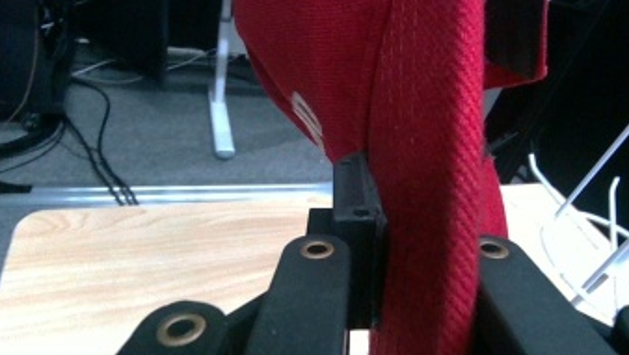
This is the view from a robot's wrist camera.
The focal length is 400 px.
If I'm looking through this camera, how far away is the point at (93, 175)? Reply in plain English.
Relative to the camera, the point at (93, 175) sits at a depth of 125 cm.
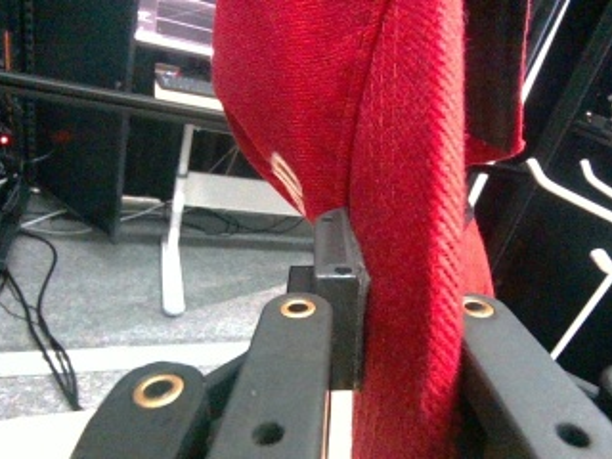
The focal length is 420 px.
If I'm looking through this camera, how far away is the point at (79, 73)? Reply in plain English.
Relative to the camera, the point at (79, 73) sits at a depth of 135 cm.
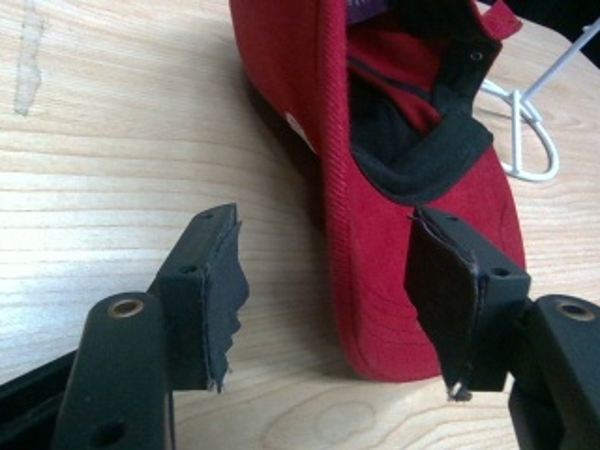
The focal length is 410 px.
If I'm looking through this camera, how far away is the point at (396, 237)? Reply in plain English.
Relative to the camera, the point at (396, 237) sits at a depth of 19 cm.
